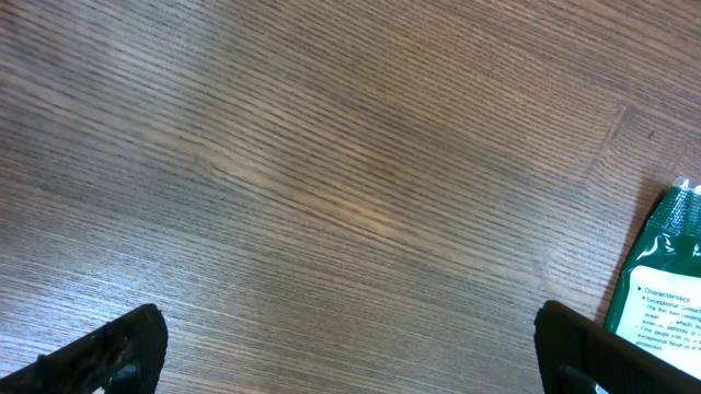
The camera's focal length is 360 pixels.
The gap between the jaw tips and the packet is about 181 millimetres.
